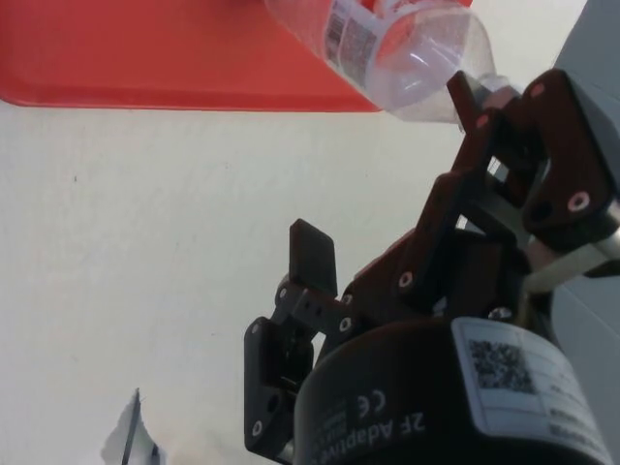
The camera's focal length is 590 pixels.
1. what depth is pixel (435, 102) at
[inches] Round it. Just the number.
12
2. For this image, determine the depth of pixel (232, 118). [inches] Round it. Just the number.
19
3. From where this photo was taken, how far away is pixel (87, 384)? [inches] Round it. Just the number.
24
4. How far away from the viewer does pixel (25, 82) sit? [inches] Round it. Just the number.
15
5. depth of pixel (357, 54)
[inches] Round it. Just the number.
13
